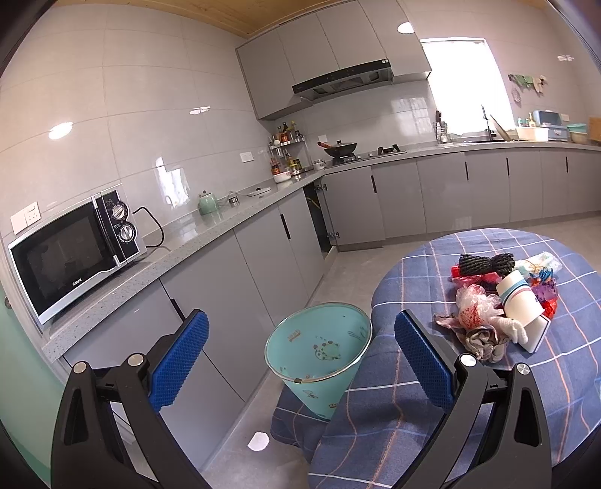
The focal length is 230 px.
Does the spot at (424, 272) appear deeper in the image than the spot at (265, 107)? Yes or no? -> no
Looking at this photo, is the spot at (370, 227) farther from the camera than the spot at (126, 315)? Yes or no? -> yes
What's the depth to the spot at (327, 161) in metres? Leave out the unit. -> 2.35
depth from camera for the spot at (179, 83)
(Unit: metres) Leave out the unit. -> 1.23
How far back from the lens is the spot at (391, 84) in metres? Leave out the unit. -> 1.76
